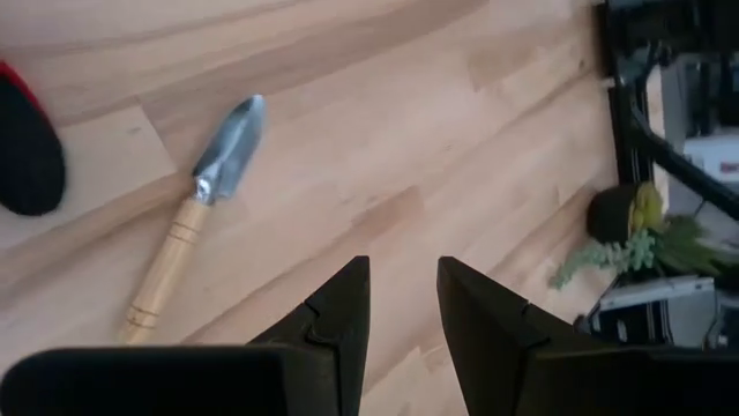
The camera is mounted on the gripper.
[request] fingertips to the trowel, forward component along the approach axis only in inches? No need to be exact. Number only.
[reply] 5
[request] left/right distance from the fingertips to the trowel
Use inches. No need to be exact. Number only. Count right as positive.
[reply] -4
